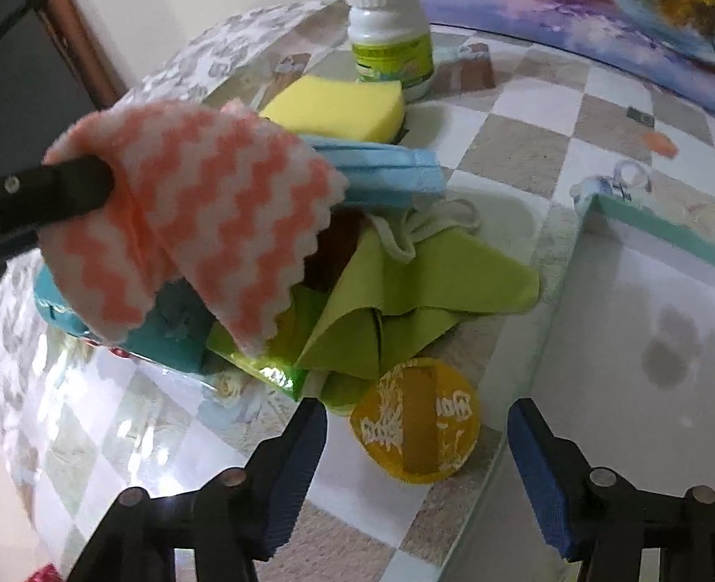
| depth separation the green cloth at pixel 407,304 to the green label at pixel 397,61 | 0.056 metres |
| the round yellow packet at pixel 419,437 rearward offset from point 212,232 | 0.023 metres |
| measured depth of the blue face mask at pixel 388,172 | 0.149 metres |
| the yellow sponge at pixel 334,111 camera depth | 0.227 metres |
